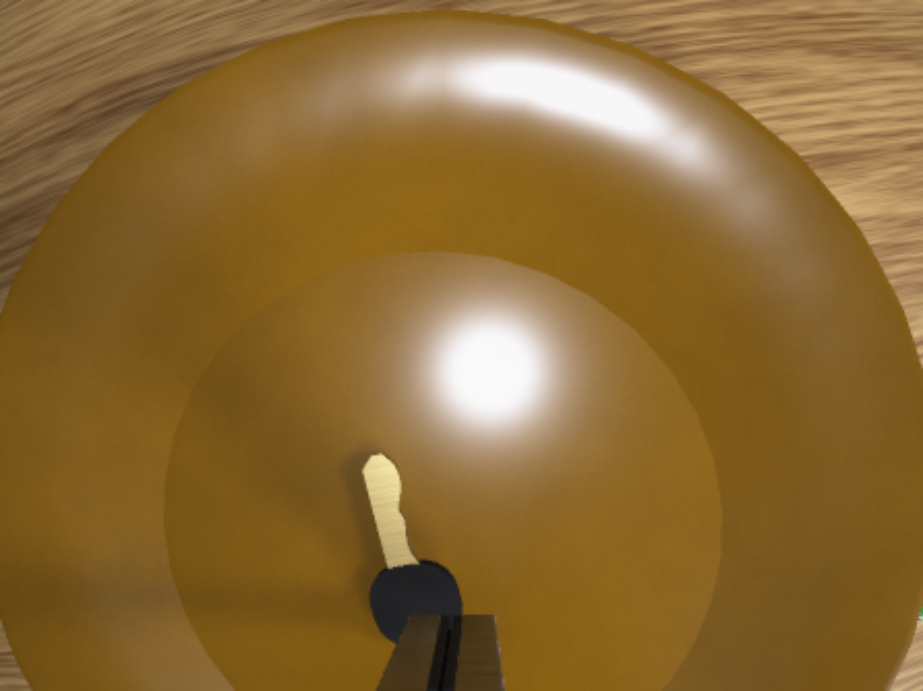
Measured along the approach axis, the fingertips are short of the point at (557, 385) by 1.3 cm.
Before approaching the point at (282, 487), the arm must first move 4.4 cm to the left and 3.2 cm up.
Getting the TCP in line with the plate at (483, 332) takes 0.7 cm to the right and 7.2 cm up.
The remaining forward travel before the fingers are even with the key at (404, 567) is 1.1 cm.
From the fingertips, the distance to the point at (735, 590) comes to 7.5 cm.
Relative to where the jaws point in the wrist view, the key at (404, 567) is 1.3 cm up.
